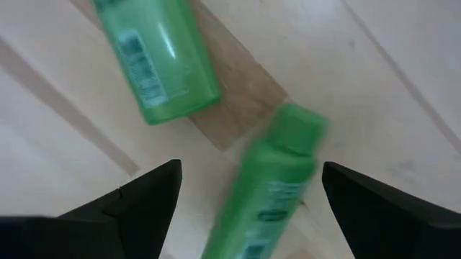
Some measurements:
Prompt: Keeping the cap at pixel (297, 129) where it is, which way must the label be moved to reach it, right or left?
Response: Right

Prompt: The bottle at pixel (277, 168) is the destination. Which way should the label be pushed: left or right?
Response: Right

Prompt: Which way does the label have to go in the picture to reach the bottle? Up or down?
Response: Down

